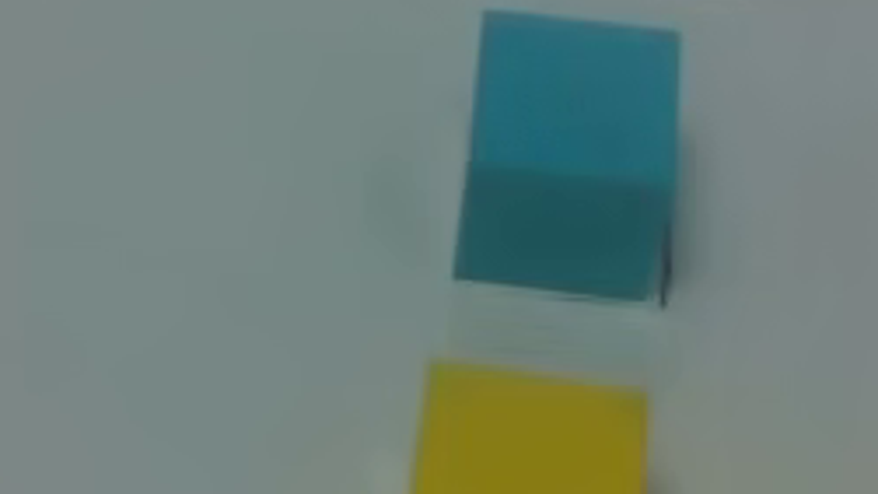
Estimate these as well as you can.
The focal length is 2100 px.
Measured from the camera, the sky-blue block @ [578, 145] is 0.412 meters away.
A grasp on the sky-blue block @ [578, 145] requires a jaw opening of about 0.040 meters.
